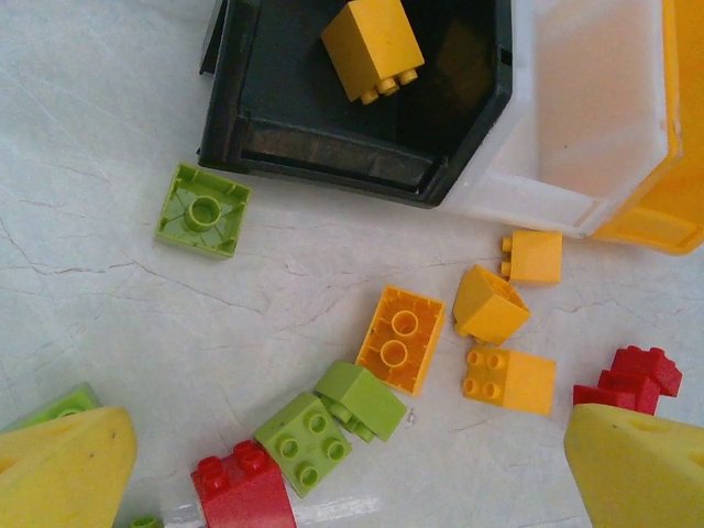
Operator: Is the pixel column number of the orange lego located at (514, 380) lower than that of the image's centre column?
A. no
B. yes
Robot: A. no
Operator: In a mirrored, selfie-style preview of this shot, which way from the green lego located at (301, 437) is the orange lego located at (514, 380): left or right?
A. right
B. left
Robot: B. left
